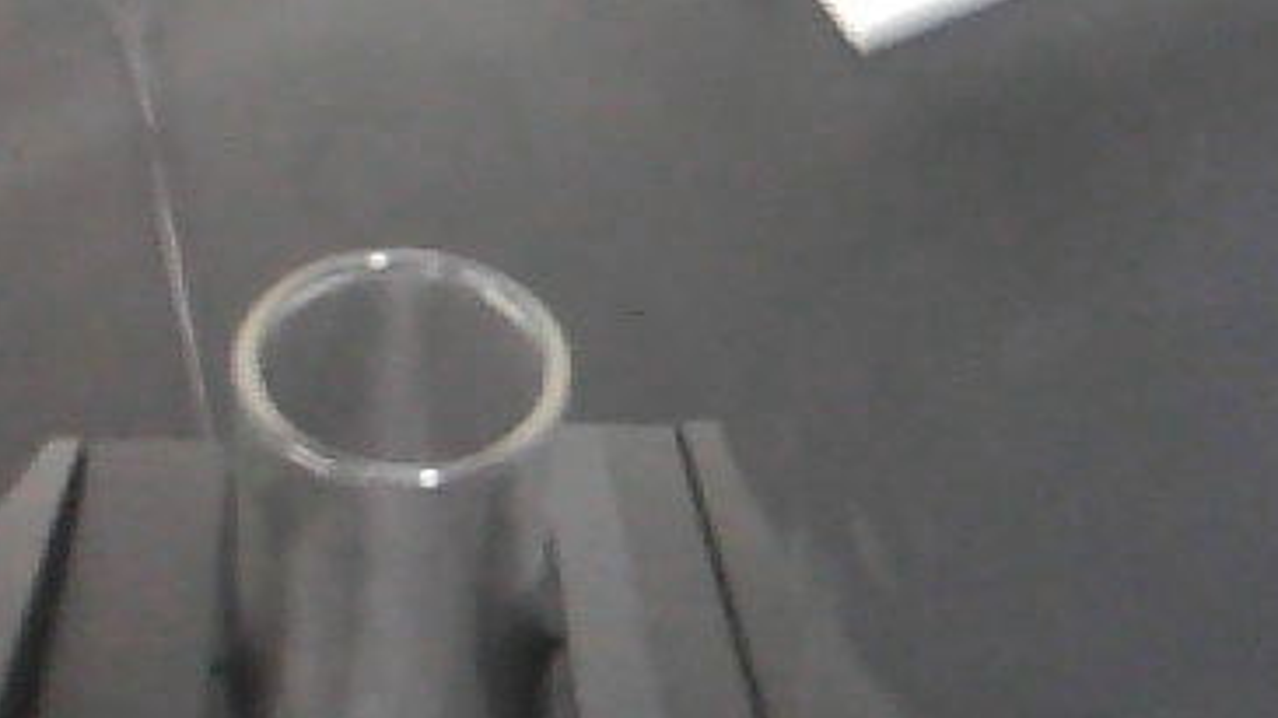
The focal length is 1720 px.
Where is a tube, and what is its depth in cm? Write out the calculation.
Pixel: (400, 380)
Opposite edges: (236, 639), (537, 639)
Size in the image = 537 - 236 = 301 px
True size: about 1.7 cm
Depth = focal length * true size / size in the image = 1720 * 1.7 / 301 = 9.7 cm
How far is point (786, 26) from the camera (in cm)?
40.6
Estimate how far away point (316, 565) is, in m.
0.091
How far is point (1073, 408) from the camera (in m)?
0.311
